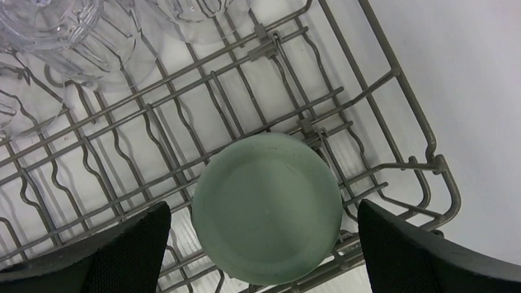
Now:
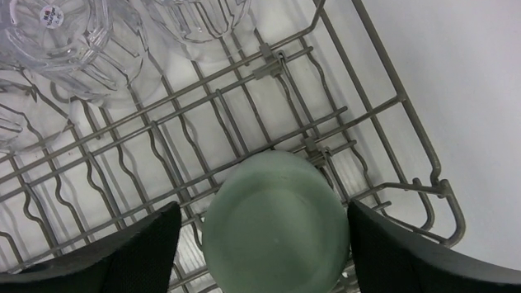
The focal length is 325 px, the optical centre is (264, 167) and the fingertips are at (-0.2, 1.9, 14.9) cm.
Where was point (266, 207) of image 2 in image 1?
[256, 178]
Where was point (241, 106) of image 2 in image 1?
[237, 89]
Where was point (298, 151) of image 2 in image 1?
[295, 133]
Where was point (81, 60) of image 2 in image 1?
[71, 38]
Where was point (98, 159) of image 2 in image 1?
[94, 143]
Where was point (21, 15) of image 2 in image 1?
out of view
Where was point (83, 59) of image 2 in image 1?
[73, 36]
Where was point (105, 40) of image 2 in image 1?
[95, 18]
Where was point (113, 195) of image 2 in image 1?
[109, 179]
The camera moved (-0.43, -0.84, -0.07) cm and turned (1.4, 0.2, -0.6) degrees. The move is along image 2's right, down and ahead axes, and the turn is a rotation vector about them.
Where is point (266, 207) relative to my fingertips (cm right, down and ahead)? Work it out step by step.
Match in image 1: (256, 178)
Lens distortion: small
Corrected for the turn = (256, 178) rotated by (-1.4, -0.2, 0.6) degrees = (255, 186)
Disparity in y = 186 - 207 = -21 px
Pixels from centre = 186 - 167 = 19 px
Depth = (focal length * move down - pixels from centre * move ahead) / disparity = (325 * (-0.84) - 19 * (-0.07)) / (-21) = (-273 - (-1.33)) / (-21) = -271.67 / (-21) = 12.9 cm
Right of the camera = (x - centre x) * depth / focal length = (266 - 264) * 12.9 / 325 = 0.1 cm
Down from the camera = (y - centre y) * depth / focal length = (207 - 167) * 12.9 / 325 = 1.6 cm
Offset = (right, down, depth) - fingertips = (0.1, 1.6, 12.9) - (-0.2, 1.9, 14.9) = (0.3, -0.3, -2.0) cm
Would the fingertips close on that exact spot? maybe
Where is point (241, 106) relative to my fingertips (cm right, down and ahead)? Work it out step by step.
Match in image 1: (237, 89)
Lens distortion: small
Corrected for the turn = (237, 89) rotated by (-1.4, -0.2, 0.6) degrees = (237, 97)
Disparity in y = 97 - 106 = -9 px, too small to triangulate
Depth by eye ~ 26.8 cm
Right of the camera = (x - centre x) * depth / focal length = (241 - 264) * 26.8 / 325 = -1.9 cm
Down from the camera = (y - centre y) * depth / focal length = (106 - 167) * 26.8 / 325 = -5.0 cm
Offset = (right, down, depth) - fingertips = (-1.9, -5.0, 26.8) - (-0.2, 1.9, 14.9) = (-1.7, -6.9, 11.9) cm
Would the fingertips close on that exact spot? no
